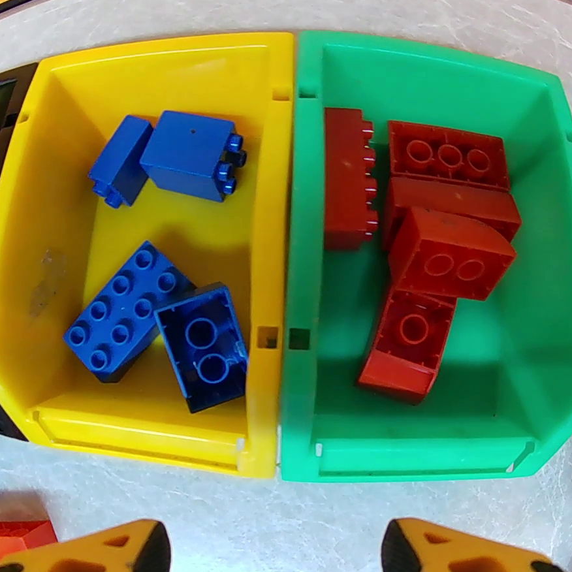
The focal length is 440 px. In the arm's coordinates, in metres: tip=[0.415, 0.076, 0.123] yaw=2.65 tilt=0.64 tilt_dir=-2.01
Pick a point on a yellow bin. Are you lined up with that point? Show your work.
Yellow bin: at (149, 55)
Spot straight below the gripper: (278, 470)
Offset right in the picture ~ -0.051 m
Offset up in the picture ~ 0.165 m
Picture right, in the arm's axes = (cos(yaw), sin(yaw)) = (cos(2.65), sin(2.65)) = (-0.882, 0.472)
Picture up, in the arm's axes = (-sin(yaw), cos(yaw)) = (-0.472, -0.882)
Move = offset right * picture right + offset up * picture up = -0.051 * (-0.882, 0.472) + 0.165 * (-0.472, -0.882) = (-0.033, -0.170) m
Goal = tip + move = (0.415, 0.076) + (-0.033, -0.170) = (0.382, -0.094) m
Length of the move = sqrt((-0.033)**2 + (-0.170)**2) = 0.173 m
Lined up (within 0.02 m)? 0.173 >= 0.02, so no
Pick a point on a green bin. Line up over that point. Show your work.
Green bin: at (430, 55)
Spot straight below the gripper: (278, 470)
Offset right in the picture ~ 0.064 m
Offset up in the picture ~ 0.158 m
Picture right, in the arm's axes = (cos(yaw), sin(yaw)) = (cos(2.65), sin(2.65)) = (-0.882, 0.472)
Picture up, in the arm's axes = (-sin(yaw), cos(yaw)) = (-0.472, -0.882)
Move = offset right * picture right + offset up * picture up = 0.064 * (-0.882, 0.472) + 0.158 * (-0.472, -0.882) = (-0.131, -0.109) m
Goal = tip + move = (0.415, 0.076) + (-0.131, -0.109) = (0.284, -0.033) m
Length of the move = sqrt((-0.131)**2 + (-0.109)**2) = 0.170 m
Lined up already (within 0.02 m)? 0.170 >= 0.02, so no
